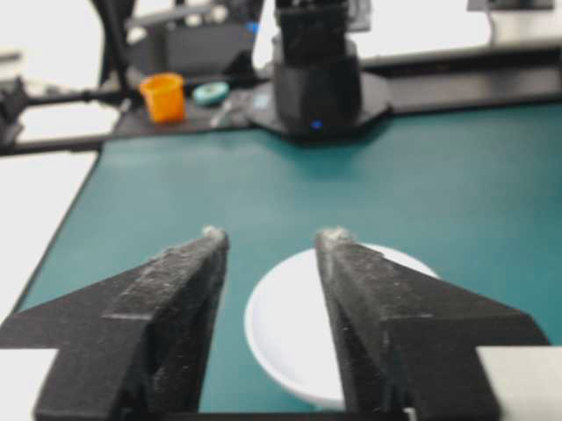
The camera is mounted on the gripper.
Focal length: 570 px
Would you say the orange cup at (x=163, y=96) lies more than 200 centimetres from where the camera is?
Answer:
No.
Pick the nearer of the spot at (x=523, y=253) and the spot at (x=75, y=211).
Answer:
The spot at (x=523, y=253).
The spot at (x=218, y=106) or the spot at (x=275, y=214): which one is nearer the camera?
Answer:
The spot at (x=275, y=214).
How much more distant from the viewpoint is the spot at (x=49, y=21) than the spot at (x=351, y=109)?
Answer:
~191.1 centimetres.
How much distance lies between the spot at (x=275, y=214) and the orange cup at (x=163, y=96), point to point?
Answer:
~30.6 centimetres.
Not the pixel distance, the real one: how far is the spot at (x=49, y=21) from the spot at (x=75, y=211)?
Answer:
~233.4 centimetres.
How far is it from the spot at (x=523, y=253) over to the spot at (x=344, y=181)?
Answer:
~22.4 centimetres.
